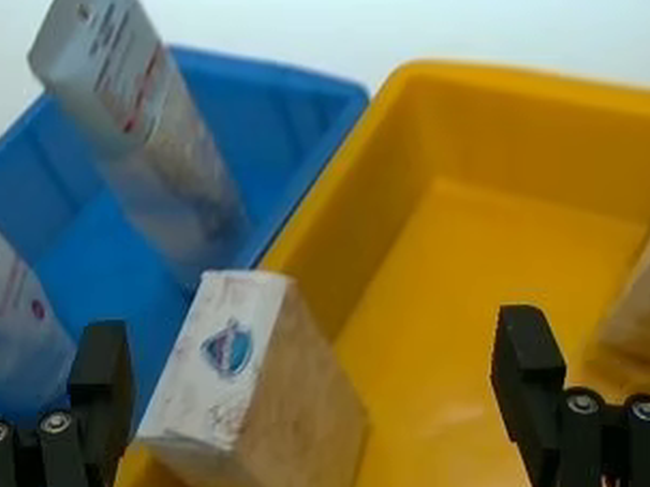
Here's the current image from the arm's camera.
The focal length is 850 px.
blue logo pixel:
230,350
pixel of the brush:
Brush not visible
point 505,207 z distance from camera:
40.0 cm
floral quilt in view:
No
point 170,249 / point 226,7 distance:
26.5 cm
